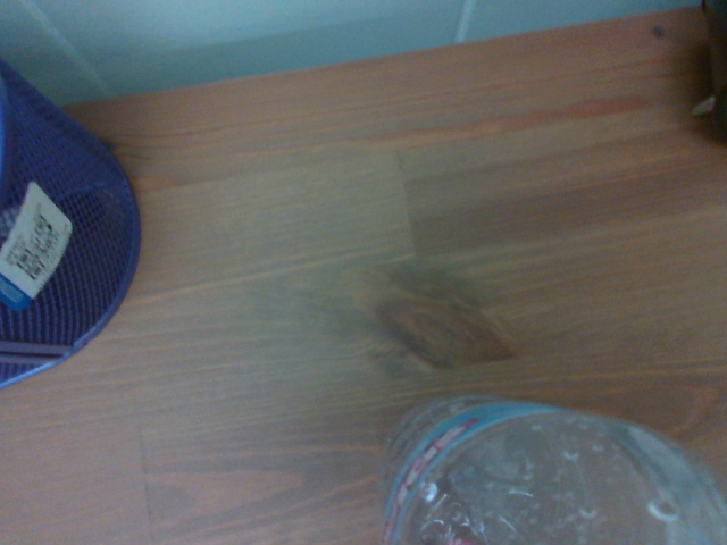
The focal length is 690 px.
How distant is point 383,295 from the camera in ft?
0.889

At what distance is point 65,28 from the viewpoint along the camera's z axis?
0.300 meters

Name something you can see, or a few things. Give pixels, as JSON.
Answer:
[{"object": "bottle", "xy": [544, 477]}]

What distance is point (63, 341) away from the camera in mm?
243

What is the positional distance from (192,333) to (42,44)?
0.151 meters

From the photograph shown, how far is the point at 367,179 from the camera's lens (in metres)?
0.280

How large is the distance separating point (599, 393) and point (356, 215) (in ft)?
0.384

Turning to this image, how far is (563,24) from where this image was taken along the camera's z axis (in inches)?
13.44

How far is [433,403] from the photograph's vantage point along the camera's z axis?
25.6 centimetres

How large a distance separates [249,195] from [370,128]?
0.057m

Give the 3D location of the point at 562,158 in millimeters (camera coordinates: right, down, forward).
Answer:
(81, -44, 284)

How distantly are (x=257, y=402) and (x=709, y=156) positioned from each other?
8.18 inches

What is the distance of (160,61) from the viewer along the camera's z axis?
0.331m

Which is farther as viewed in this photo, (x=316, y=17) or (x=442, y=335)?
(x=316, y=17)

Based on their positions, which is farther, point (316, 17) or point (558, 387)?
point (316, 17)

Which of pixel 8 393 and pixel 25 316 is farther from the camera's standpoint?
pixel 8 393

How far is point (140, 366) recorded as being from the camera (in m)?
0.264

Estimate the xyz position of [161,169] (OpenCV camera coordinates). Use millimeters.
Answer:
(-82, -39, 279)
